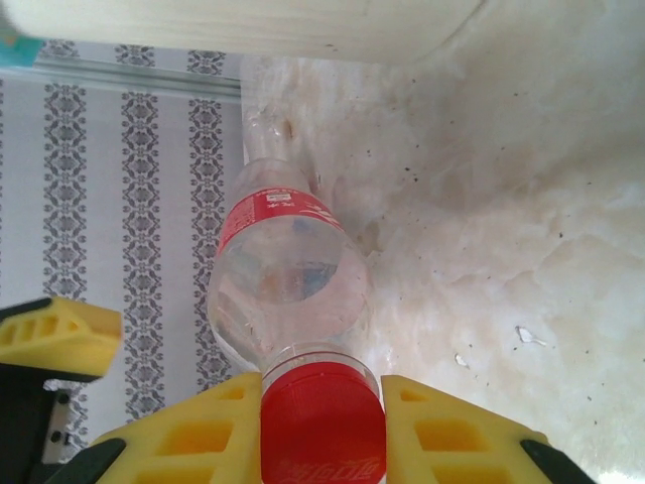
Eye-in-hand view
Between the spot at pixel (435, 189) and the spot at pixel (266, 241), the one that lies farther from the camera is the spot at pixel (435, 189).
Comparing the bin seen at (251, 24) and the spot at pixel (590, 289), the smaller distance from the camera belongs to the spot at pixel (590, 289).
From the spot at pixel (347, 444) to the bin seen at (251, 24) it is nineteen centimetres.
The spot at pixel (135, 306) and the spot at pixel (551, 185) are seventy-nine centimetres apart.
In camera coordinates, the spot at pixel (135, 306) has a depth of seventy-eight centimetres.
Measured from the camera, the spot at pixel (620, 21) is fourteen centimetres away.
